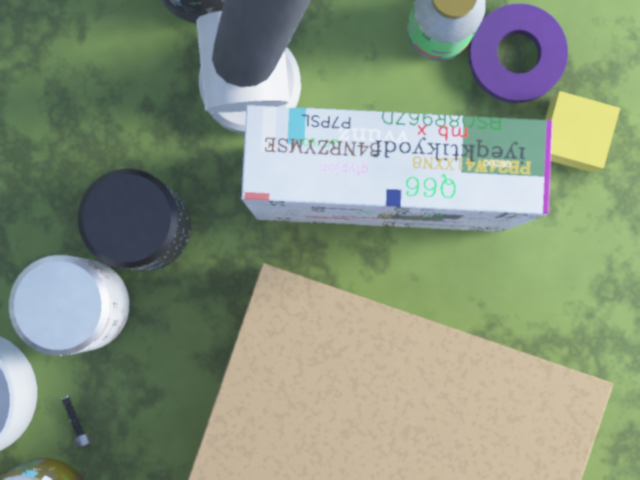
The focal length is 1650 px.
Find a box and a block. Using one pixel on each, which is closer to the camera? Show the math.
Box: pixel (395, 168), depth ≈ 95.7 cm
Block: pixel (580, 131), depth ≈ 116.6 cm
Depths: 95.7 < 116.6
Closer to the camera: box
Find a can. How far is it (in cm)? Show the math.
Location: (133, 221)
Opposite edges: (134, 169), (134, 269)
Apparent span = 269 − 169 = 100 px
Actual span ≈ 6.6 cm
Distance = focal length × actual span / apparent span = 1650 × 6.6 / 100 = 108.9 cm
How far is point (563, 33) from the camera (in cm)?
119.4
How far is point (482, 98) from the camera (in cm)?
121.1
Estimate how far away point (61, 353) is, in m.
1.085
